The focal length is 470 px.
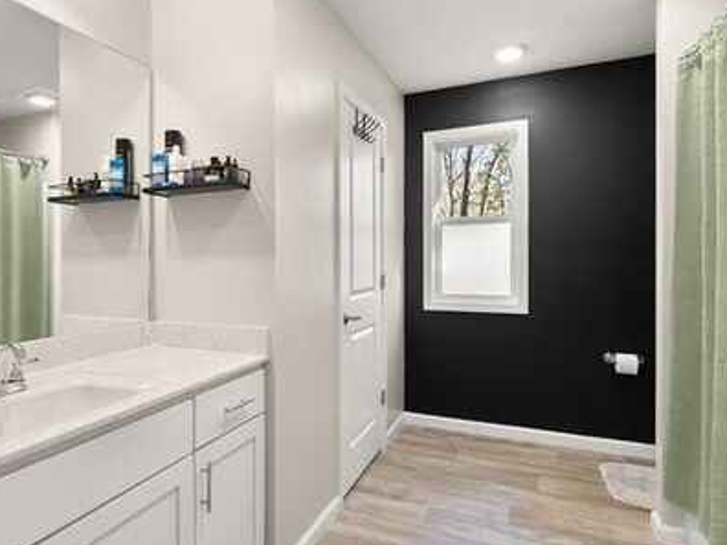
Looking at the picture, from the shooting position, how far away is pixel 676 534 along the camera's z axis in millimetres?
2335

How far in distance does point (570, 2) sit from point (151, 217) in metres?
2.32

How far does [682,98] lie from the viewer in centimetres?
216

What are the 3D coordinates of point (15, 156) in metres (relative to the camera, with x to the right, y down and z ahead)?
(-1.19, -0.40, 1.43)

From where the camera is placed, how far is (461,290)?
12.0ft

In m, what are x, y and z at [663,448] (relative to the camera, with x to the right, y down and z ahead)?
(1.28, 0.77, 2.29)

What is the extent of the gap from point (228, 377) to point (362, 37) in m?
2.13

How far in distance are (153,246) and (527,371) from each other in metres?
2.67

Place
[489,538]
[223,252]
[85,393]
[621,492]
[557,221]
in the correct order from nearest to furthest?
[85,393] → [223,252] → [489,538] → [621,492] → [557,221]

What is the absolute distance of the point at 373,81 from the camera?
3.00m

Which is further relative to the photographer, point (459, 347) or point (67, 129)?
point (459, 347)

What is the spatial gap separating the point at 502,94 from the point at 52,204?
301cm

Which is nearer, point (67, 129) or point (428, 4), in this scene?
point (67, 129)

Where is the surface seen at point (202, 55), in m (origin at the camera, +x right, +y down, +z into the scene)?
(-0.68, -0.91, 1.85)

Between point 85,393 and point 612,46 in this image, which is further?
point 612,46

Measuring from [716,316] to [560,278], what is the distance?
1588 mm

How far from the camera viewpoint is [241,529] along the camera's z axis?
64.6 inches

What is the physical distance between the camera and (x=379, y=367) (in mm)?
3107

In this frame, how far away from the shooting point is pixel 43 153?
153 centimetres

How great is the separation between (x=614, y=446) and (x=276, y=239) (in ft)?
9.02

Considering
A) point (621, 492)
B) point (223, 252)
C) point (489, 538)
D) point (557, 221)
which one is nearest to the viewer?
point (223, 252)

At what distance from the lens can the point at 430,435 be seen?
138 inches

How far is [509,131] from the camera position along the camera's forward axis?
3.43m
